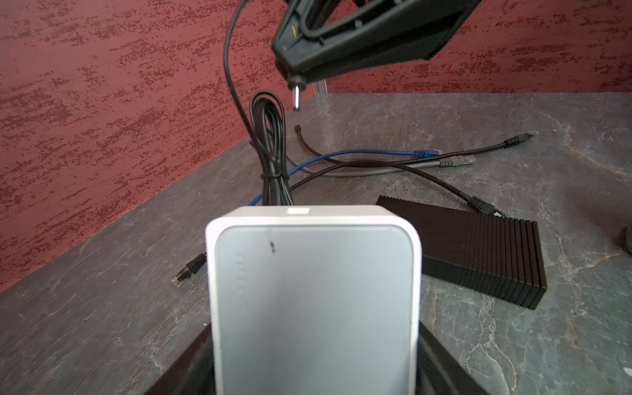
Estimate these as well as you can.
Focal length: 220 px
Is pixel (218, 138) in front of pixel (54, 258), as seen from the camera?
no
What distance separates pixel (544, 82) from pixel (54, 258)? Tell me briefly.
Going straight from pixel (544, 82) to pixel (54, 258) covers 99.2 centimetres.
Compute the depth of pixel (319, 360) in camera coordinates. Tell me briefly.
The distance from the camera to pixel (319, 360) is 7.4 centimetres.
I'm wondering how far pixel (333, 264) is from pixel (467, 73). Tell me briefly.
The segment joining pixel (467, 73) and pixel (333, 264) has a length of 64.3 centimetres.
I wonder if pixel (173, 284) is further away from the camera than pixel (467, 73).
no
